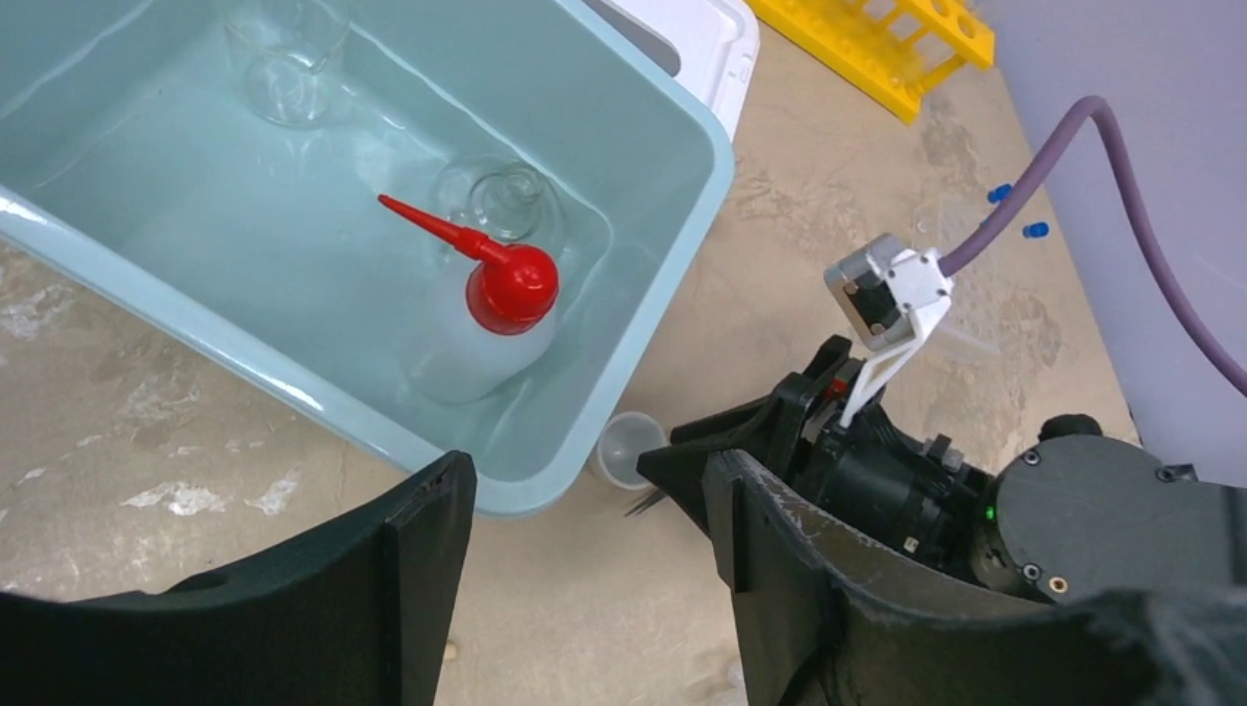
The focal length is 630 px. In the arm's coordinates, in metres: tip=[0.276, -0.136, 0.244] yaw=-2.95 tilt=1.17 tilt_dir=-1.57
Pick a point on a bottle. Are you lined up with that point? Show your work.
Bottle: pixel (487, 327)
Going straight down, the gripper lands at: (507, 494)
Offset right in the picture ≈ -0.007 m
Offset up in the picture ≈ 0.070 m
Picture right, in the arm's axes = (cos(yaw), sin(yaw)) = (cos(-2.95), sin(-2.95)) = (-0.982, -0.190)
Picture up, in the arm's axes = (-sin(yaw), cos(yaw)) = (0.190, -0.982)
Move = offset right × picture right + offset up × picture up = -0.007 × (-0.982, -0.190) + 0.070 × (0.190, -0.982) = (0.020, -0.067) m
New position = tip + move = (0.276, -0.136) + (0.020, -0.067) = (0.296, -0.203) m
Distance to move = √(0.020² + (-0.067)²) = 0.070 m
Lined up (within 0.02 m)? 0.070 ≥ 0.02, so no
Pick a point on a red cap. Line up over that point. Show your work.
Red cap: pixel (512, 283)
Going straight down, the gripper lands at: (507, 494)
Offset right in the picture ≈ -0.004 m
Offset up in the picture ≈ 0.078 m
Picture right, in the arm's axes = (cos(yaw), sin(yaw)) = (cos(-2.95), sin(-2.95)) = (-0.982, -0.190)
Picture up, in the arm's axes = (-sin(yaw), cos(yaw)) = (0.190, -0.982)
Move = offset right × picture right + offset up × picture up = -0.004 × (-0.982, -0.190) + 0.078 × (0.190, -0.982) = (0.019, -0.076) m
New position = tip + move = (0.276, -0.136) + (0.019, -0.076) = (0.295, -0.212) m
Distance to move = √(0.019² + (-0.076)²) = 0.078 m
Lined up already (within 0.02 m)? 0.078 ≥ 0.02, so no
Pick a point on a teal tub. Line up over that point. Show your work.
Teal tub: pixel (200, 209)
Going straight down, the gripper lands at: (507, 494)
Offset right in the picture ≈ -0.140 m
Offset up in the picture ≈ 0.150 m
Picture right, in the arm's axes = (cos(yaw), sin(yaw)) = (cos(-2.95), sin(-2.95)) = (-0.982, -0.190)
Picture up, in the arm's axes = (-sin(yaw), cos(yaw)) = (0.190, -0.982)
Move = offset right × picture right + offset up × picture up = -0.140 × (-0.982, -0.190) + 0.150 × (0.190, -0.982) = (0.166, -0.121) m
New position = tip + move = (0.276, -0.136) + (0.166, -0.121) = (0.442, -0.257) m
Distance to move = √(0.166² + (-0.121)²) = 0.205 m
Lined up already (within 0.02 m)? 0.205 ≥ 0.02, so no
